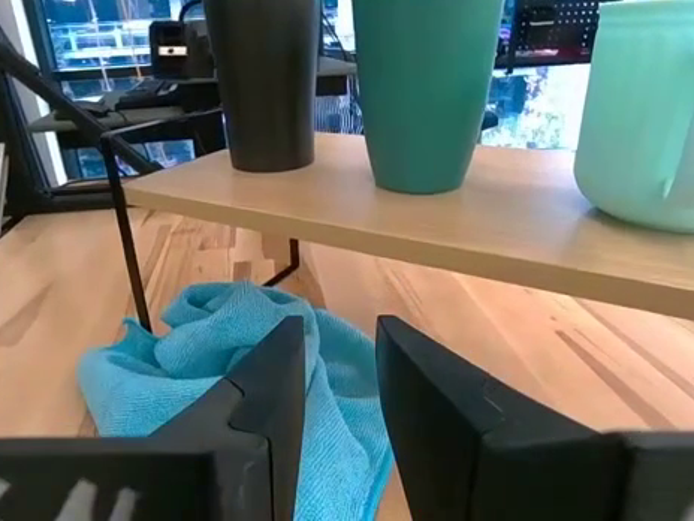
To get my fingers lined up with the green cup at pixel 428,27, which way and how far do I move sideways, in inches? 2.0 inches to the right.
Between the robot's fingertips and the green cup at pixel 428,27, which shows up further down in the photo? The robot's fingertips.
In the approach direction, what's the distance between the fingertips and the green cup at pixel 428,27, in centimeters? 15.6 centimeters.
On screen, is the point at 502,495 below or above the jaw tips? Below.
